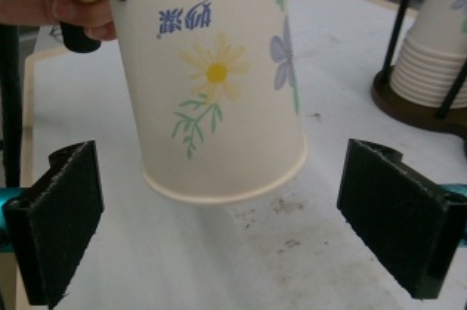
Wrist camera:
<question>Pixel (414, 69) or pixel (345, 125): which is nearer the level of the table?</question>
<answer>pixel (345, 125)</answer>
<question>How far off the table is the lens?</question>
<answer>0.179 m</answer>
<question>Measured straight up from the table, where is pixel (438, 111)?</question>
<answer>0.016 m</answer>
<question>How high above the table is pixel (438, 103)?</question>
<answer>0.016 m</answer>
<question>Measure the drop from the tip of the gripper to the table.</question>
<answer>0.095 m</answer>
